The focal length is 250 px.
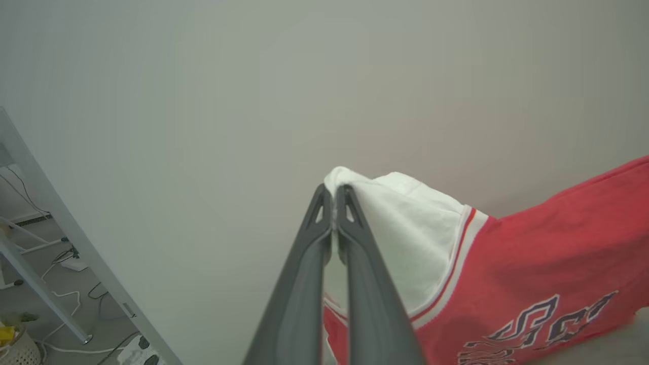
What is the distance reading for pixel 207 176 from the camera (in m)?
0.344

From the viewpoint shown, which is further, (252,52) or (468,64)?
(468,64)

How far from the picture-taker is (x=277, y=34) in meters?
0.301

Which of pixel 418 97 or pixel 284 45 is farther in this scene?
pixel 418 97

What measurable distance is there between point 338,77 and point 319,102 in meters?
0.039

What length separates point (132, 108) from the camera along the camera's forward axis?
307 mm

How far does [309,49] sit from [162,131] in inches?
8.53

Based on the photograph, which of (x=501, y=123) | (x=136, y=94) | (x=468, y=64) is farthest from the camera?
(x=501, y=123)

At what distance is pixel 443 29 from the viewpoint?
32.2 centimetres

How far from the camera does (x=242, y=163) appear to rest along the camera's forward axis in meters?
0.343

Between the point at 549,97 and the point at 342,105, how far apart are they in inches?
12.56

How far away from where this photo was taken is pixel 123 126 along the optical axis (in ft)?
1.031

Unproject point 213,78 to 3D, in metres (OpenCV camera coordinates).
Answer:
(-0.138, -0.118, 0.304)

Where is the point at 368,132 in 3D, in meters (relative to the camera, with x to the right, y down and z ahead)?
(0.063, -0.060, 0.355)

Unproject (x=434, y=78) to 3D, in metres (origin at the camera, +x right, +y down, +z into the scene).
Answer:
(0.150, -0.129, 0.333)

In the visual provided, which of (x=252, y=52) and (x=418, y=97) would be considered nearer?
(x=252, y=52)

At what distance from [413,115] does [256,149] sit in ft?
0.738

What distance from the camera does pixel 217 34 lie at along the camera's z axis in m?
0.294

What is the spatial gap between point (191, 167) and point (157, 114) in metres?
0.078

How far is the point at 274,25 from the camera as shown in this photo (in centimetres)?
29.8

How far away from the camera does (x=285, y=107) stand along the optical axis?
1.054 ft

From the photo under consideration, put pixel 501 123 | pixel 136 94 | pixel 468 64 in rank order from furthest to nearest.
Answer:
pixel 501 123
pixel 468 64
pixel 136 94

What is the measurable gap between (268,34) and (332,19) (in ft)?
0.267
